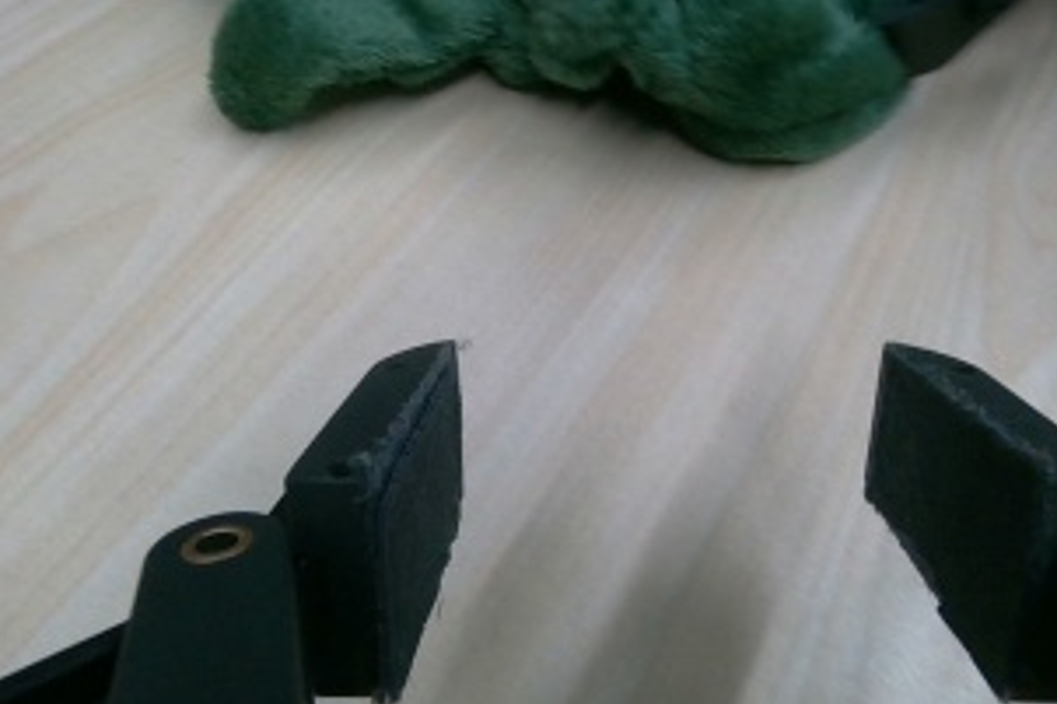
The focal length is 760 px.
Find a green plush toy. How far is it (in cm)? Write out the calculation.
Location: (698, 12)
Edge pixels: (215, 45), (887, 45)
Size in the image = 887 − 215 = 672 px
True size ≈ 14.1 cm
Depth = focal length × true size ÷ size in the image = 760 × 14.1 ÷ 672 = 15.9 cm
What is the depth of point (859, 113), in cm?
17.1
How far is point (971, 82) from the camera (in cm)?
19.5
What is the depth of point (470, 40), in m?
0.168
